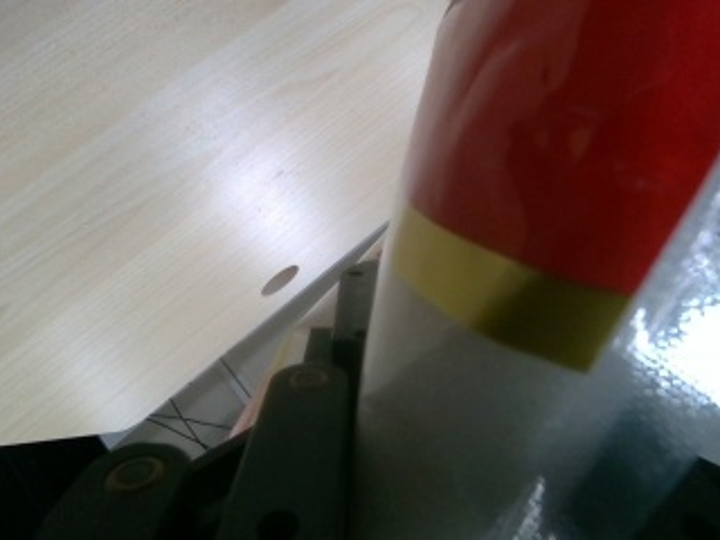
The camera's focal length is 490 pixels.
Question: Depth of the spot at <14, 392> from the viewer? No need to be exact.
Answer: The spot at <14, 392> sits about 38 cm away.

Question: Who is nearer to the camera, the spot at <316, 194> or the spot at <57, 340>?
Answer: Closer: the spot at <57, 340>

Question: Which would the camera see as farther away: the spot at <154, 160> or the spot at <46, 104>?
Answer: Farther: the spot at <154, 160>

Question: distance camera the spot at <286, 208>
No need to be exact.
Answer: Estimated at 43 cm.

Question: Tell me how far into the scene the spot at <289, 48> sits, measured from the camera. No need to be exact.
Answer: Its depth is about 27 cm.

